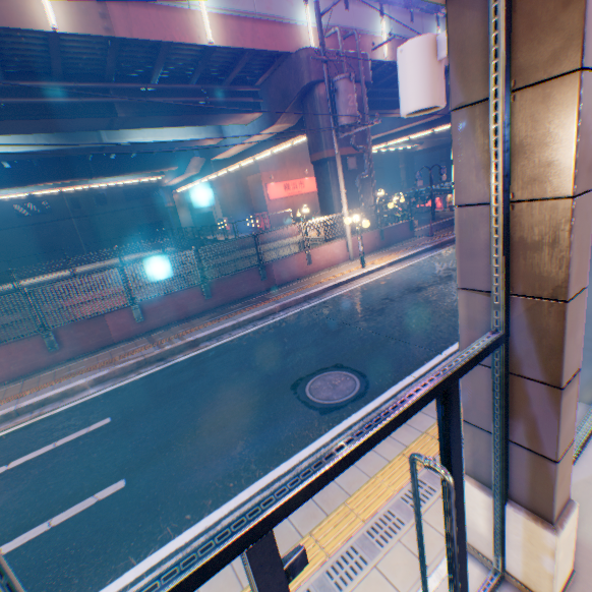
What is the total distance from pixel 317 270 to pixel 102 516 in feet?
36.7

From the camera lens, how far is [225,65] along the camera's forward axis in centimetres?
1489

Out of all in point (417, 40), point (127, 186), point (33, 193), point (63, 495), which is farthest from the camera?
point (127, 186)

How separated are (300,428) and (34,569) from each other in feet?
11.8

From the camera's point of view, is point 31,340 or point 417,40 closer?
point 417,40

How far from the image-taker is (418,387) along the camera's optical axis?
5.55 ft

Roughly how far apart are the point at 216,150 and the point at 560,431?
26.0 meters

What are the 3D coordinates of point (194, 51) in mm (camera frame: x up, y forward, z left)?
(9996, 13448, 4116)

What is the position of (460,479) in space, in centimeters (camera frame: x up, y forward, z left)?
(-115, 201, -103)

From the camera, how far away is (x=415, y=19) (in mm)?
18239

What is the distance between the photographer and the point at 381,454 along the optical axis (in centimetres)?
422

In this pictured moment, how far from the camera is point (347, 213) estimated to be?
564 inches

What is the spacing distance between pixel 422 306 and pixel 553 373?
7.43 metres

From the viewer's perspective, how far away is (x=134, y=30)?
441 inches

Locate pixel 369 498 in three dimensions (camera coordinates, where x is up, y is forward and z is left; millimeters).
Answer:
(-2298, 3657, -840)

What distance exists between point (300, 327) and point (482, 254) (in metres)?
7.48

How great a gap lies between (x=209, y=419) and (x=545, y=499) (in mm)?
5129

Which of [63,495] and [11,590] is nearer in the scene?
[11,590]

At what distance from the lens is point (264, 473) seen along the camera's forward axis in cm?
458

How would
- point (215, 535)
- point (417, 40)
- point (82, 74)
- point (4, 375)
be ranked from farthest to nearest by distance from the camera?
point (82, 74) → point (4, 375) → point (417, 40) → point (215, 535)

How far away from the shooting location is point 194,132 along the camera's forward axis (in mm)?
21068

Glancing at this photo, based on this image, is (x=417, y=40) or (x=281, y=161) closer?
(x=417, y=40)

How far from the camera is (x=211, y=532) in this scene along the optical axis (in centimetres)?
389
